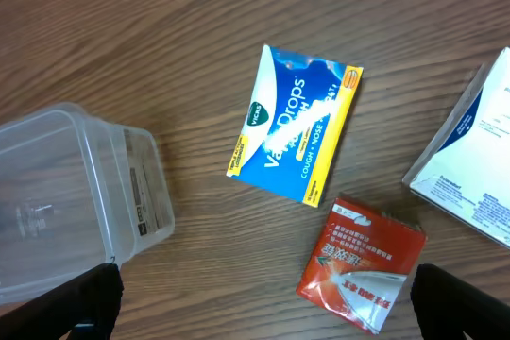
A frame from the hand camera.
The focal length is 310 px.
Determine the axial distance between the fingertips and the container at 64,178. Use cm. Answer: around 23.7 cm
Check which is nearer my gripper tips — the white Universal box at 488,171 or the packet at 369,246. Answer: the packet
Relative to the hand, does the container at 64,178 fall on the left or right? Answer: left
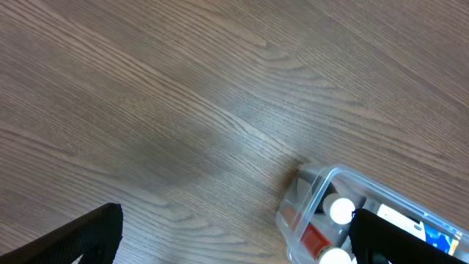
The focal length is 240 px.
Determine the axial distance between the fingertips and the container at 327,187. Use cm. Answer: around 16.2 cm
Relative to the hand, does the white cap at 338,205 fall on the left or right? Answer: right
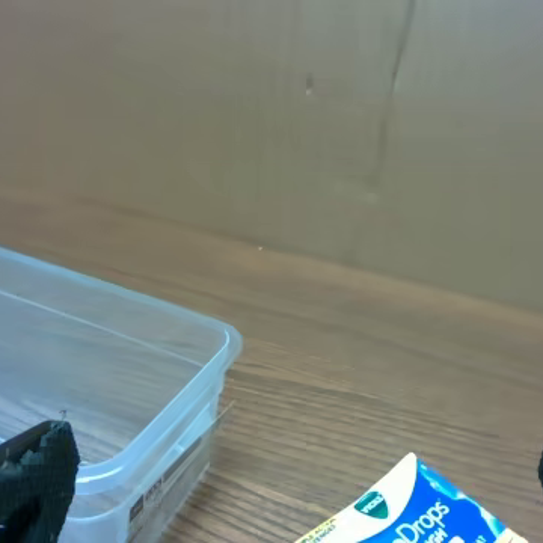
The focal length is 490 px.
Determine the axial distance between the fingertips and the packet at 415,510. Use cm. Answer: around 12.2 cm
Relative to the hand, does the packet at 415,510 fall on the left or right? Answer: right
